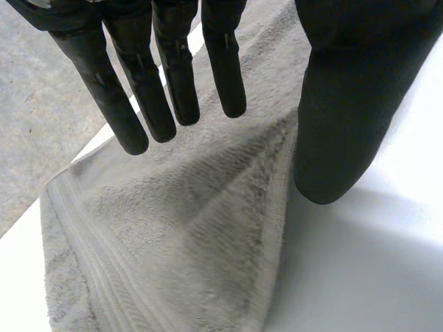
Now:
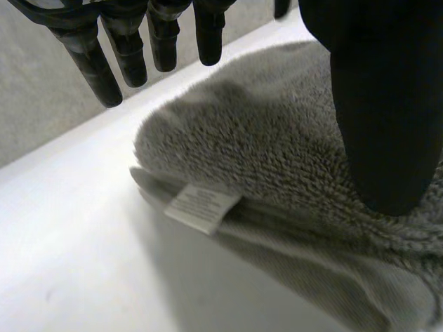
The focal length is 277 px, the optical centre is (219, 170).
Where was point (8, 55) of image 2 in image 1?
out of view
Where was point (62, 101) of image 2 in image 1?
out of view
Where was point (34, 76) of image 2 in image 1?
out of view
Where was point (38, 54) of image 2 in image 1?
out of view
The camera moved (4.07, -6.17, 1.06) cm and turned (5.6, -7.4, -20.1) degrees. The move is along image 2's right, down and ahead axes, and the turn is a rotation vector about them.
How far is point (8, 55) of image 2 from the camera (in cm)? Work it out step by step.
Same point in image 1: out of view, so can't triangulate
Depth by eye ≈ 53.2 cm
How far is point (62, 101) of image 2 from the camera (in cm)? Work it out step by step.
Same point in image 1: out of view, so can't triangulate
Depth by eye ≈ 58.6 cm
